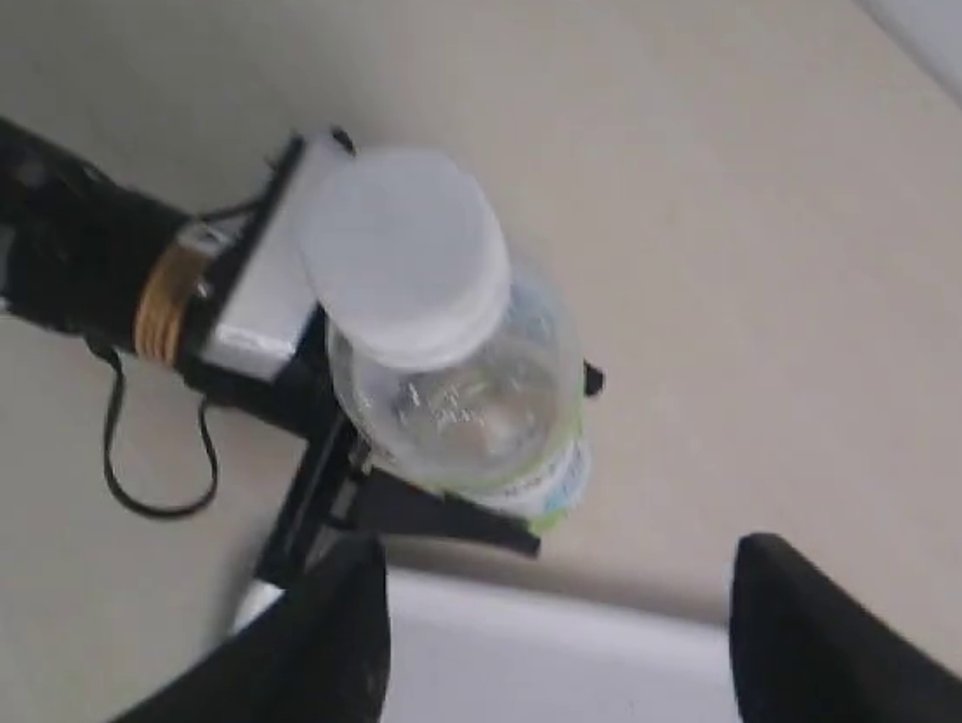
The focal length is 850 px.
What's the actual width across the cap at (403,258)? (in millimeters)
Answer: 37 millimeters.
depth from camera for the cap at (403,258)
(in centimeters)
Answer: 16 centimeters.
